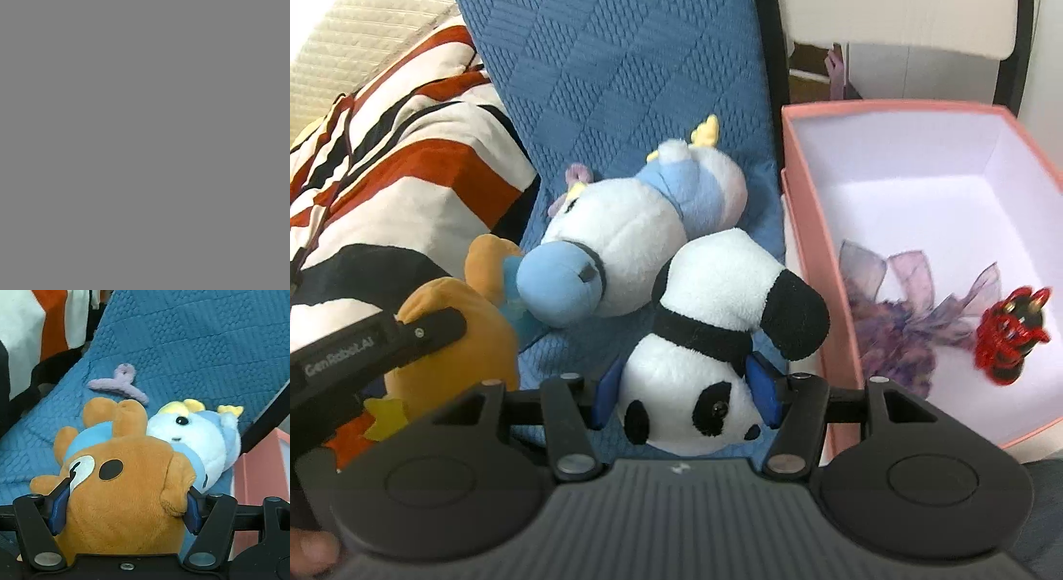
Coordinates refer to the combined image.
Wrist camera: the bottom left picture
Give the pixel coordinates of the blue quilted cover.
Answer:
(216, 303)

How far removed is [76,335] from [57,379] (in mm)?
98

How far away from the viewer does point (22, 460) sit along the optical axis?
1.093 ft

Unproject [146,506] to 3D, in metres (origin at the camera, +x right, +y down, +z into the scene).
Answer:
(0.001, 0.034, 0.121)

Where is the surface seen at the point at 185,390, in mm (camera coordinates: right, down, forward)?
(80, -86, 512)

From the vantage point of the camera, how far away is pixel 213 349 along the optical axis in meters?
0.450

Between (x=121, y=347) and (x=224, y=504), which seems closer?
(x=224, y=504)

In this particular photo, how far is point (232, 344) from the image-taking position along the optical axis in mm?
433

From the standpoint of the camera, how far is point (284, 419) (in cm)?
43.8

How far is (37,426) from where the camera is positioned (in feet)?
1.255

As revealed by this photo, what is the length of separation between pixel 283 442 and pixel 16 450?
454mm

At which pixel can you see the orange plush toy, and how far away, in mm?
(124,497), 123 mm

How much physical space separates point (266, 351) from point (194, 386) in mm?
156

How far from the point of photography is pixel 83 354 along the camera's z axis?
542 millimetres

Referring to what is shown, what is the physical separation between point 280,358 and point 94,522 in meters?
0.435

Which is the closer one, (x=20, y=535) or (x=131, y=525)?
(x=20, y=535)

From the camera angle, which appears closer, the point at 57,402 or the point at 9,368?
the point at 9,368

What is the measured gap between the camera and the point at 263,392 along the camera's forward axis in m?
0.462

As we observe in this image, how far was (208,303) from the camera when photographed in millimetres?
400
